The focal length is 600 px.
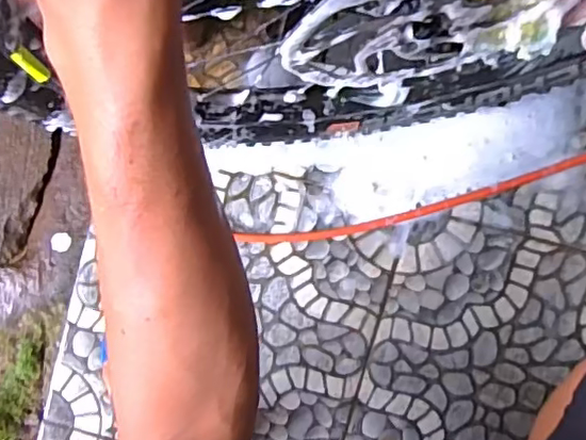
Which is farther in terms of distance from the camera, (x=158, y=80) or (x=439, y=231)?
(x=439, y=231)

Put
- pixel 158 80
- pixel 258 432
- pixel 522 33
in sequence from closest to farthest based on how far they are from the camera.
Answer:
pixel 158 80 → pixel 522 33 → pixel 258 432

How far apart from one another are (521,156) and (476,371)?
0.889 ft

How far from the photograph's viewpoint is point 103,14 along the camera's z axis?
20.2 centimetres

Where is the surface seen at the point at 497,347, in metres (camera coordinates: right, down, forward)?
(0.253, 0.167, 0.790)

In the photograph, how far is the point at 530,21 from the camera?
1.528ft

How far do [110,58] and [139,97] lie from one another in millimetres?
16

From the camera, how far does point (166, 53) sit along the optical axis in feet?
0.714

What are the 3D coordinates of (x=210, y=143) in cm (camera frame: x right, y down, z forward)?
(-10.1, -8.5, 71.4)

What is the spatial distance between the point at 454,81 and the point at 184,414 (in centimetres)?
54.0

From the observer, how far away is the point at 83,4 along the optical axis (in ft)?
0.665

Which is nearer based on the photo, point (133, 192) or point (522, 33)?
point (133, 192)

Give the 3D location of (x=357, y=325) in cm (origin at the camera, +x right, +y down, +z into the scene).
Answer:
(7.9, 14.0, 78.5)

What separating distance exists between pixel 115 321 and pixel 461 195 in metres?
0.603

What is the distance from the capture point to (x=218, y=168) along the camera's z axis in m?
0.786

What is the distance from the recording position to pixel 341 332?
78.3 centimetres

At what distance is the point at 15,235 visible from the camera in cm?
78.7

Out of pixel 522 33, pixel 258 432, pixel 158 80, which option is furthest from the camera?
pixel 258 432

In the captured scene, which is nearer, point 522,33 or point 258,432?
point 522,33

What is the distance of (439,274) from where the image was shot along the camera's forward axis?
795mm

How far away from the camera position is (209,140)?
2.300 feet

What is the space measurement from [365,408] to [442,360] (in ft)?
0.377

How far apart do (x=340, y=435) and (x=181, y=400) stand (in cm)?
52.0
